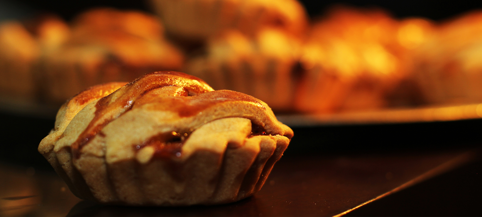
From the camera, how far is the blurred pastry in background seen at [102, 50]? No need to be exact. roughly 0.28 m
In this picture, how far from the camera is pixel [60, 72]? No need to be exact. roughly 0.29 m
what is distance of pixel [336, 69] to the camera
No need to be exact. roughly 0.30 m
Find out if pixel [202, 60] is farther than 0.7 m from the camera nope
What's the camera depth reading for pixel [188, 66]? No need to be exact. roughly 0.30 m
